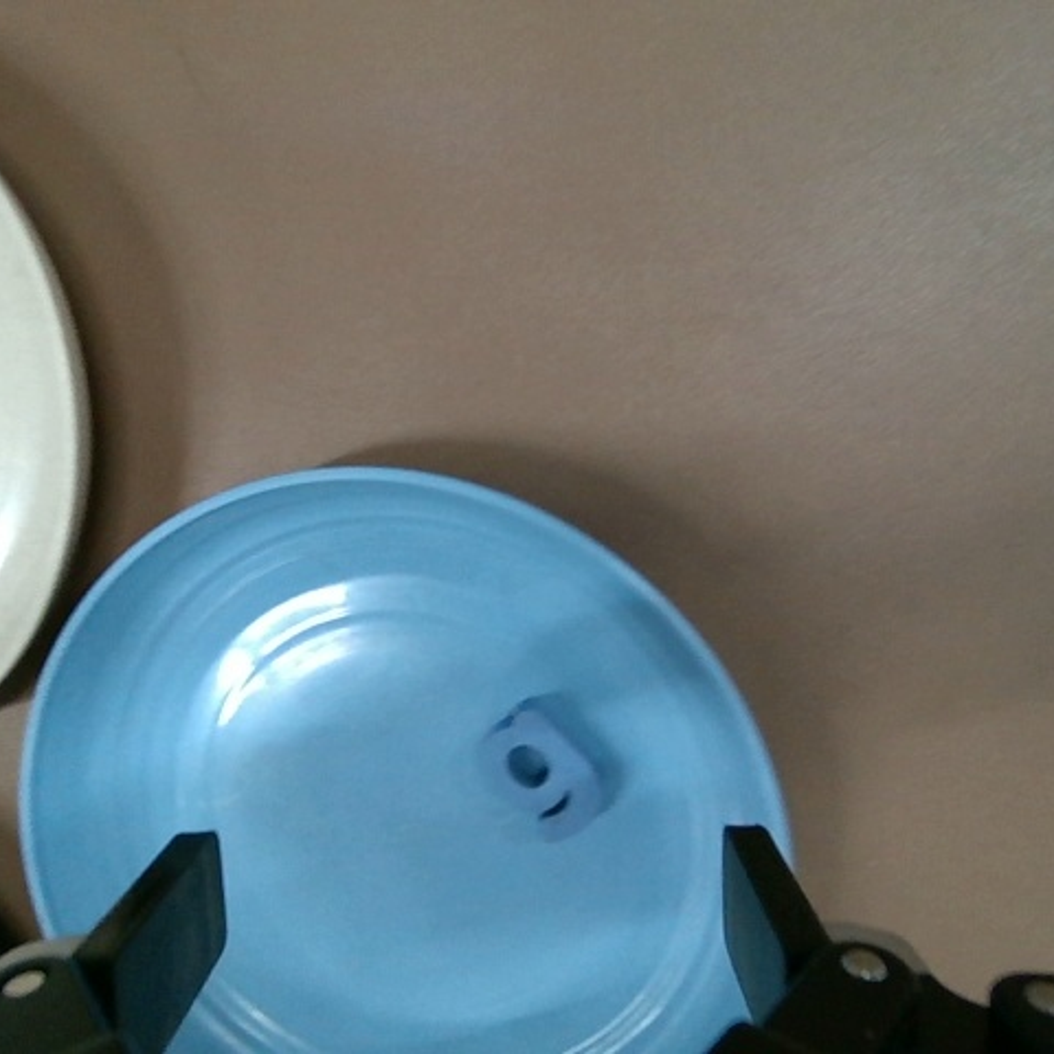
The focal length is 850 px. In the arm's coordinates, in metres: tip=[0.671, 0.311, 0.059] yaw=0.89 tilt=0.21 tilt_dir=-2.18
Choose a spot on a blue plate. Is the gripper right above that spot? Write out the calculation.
Blue plate: pixel (462, 747)
Where the gripper would land: (528, 740)
Offset right in the picture ≈ -0.018 m
Offset up in the picture ≈ -0.004 m
Picture right, in the arm's axes = (cos(yaw), sin(yaw)) = (cos(0.89), sin(0.89)) = (0.629, 0.777)
Picture up, in the arm's axes = (-sin(yaw), cos(yaw)) = (-0.777, 0.629)
Move = offset right · picture right + offset up · picture up = -0.018 · (0.629, 0.777) + (-0.004) · (-0.777, 0.629) = (-0.008, -0.017) m
Target = tip + move = (0.671, 0.311) + (-0.008, -0.017) = (0.663, 0.294) m
Distance to move = √((-0.008)² + (-0.017)²) = 0.019 m
Lined up (within 0.02 m)? 0.019 < 0.02, so yes
